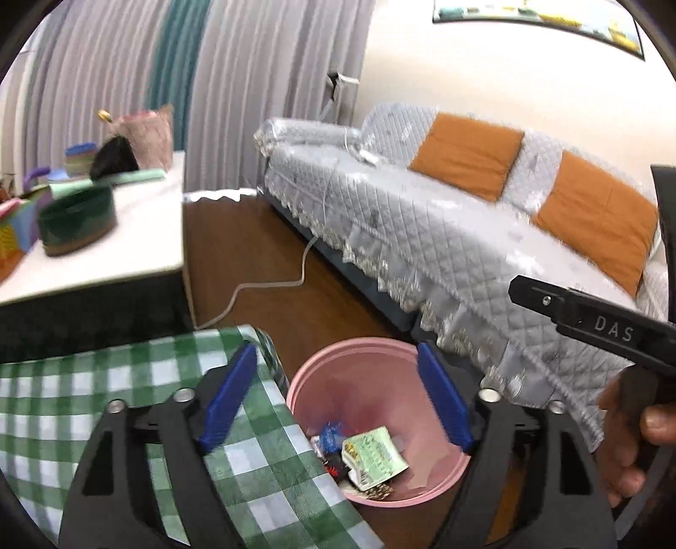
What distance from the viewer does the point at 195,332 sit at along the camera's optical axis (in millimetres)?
282

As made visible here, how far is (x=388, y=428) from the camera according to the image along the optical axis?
0.430 metres

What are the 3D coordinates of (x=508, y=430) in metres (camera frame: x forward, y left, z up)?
(0.056, -0.052, -0.047)

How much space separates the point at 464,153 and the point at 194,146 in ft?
5.655

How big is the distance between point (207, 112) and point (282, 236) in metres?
1.167

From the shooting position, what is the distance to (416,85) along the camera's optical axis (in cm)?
136.0

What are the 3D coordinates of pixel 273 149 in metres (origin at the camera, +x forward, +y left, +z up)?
(1.378, 0.380, 0.744)

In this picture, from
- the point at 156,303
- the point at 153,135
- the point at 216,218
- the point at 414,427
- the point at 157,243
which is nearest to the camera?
the point at 156,303

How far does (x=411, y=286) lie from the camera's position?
2.144 ft

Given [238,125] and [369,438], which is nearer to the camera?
[369,438]

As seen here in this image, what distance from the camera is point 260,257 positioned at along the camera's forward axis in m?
1.067

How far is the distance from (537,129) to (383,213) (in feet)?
3.104

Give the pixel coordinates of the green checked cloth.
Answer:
[105,380]

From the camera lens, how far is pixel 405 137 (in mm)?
1388

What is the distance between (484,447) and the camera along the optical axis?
2.05 inches

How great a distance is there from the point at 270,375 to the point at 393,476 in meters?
0.293

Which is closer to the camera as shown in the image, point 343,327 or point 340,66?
point 343,327

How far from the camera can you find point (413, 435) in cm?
38.6
